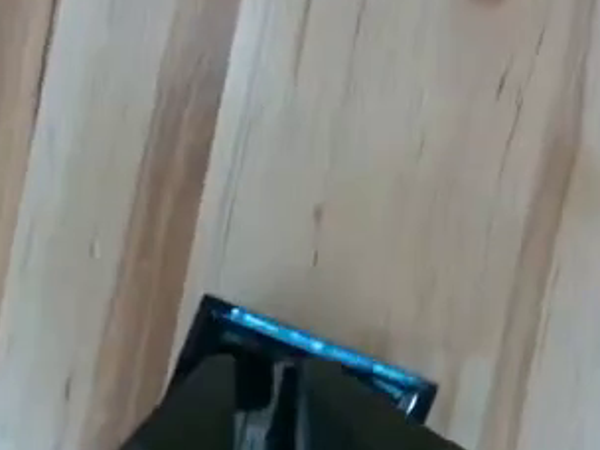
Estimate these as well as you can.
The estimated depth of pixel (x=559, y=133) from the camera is 17.3 centimeters.
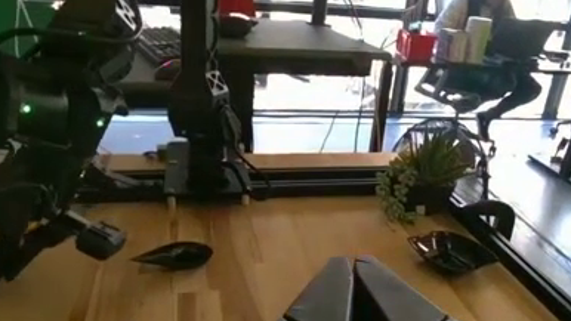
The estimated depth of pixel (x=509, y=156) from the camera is 359.0 centimeters.
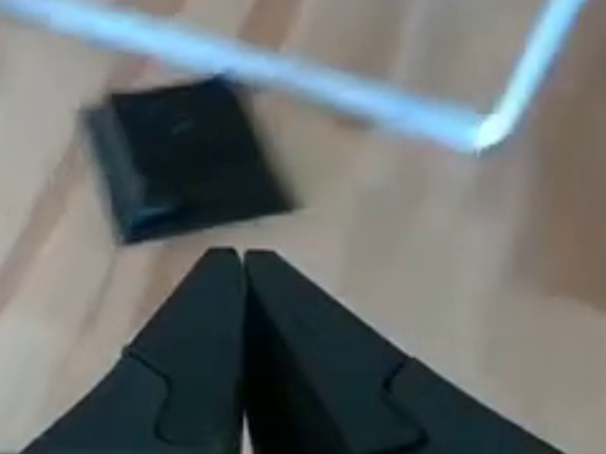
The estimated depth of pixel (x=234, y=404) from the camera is 6.7 centimeters.
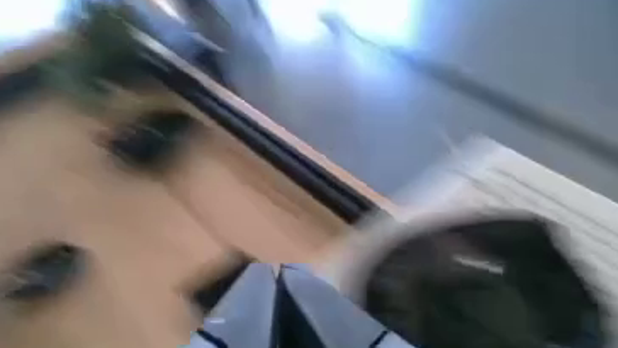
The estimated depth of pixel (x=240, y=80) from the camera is 231.2 centimeters.
